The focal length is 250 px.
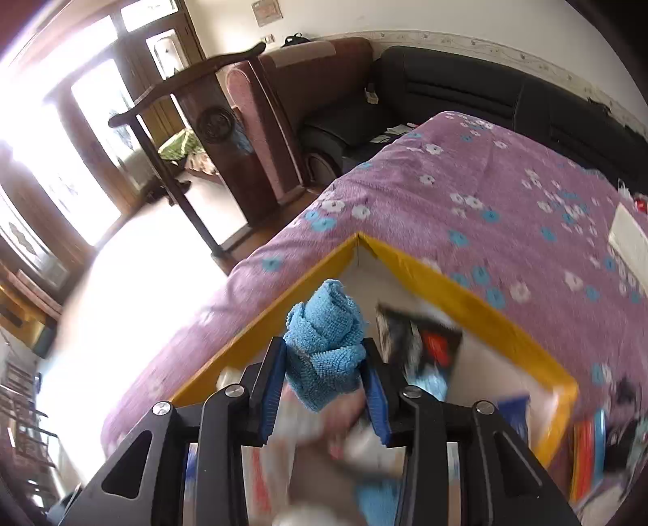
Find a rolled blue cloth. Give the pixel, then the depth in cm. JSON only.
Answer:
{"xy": [324, 344], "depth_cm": 11.2}

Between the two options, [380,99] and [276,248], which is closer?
[276,248]

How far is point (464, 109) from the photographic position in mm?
883

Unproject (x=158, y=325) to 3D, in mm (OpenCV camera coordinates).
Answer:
(-943, 271, 1213)

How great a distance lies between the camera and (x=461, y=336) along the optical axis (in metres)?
0.168

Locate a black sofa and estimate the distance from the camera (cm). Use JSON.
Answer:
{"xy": [466, 97], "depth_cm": 84.3}

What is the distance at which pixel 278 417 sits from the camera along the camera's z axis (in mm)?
128

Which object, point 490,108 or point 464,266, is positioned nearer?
point 464,266

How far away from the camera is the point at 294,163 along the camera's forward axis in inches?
28.83

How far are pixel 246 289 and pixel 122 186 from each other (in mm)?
2775

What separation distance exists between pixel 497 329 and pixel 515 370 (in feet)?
0.148

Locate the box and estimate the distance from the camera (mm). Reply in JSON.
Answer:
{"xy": [466, 300], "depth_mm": 156}

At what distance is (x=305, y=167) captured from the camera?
2.477 ft

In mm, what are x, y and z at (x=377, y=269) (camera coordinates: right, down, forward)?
(48, -8, 205)

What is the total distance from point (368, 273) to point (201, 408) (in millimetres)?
170

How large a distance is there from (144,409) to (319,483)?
0.181 m

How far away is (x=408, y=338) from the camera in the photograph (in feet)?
0.482

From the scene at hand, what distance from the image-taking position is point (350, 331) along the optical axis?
4.49 inches

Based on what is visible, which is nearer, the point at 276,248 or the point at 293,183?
the point at 276,248

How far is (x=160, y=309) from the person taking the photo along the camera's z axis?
4.193ft
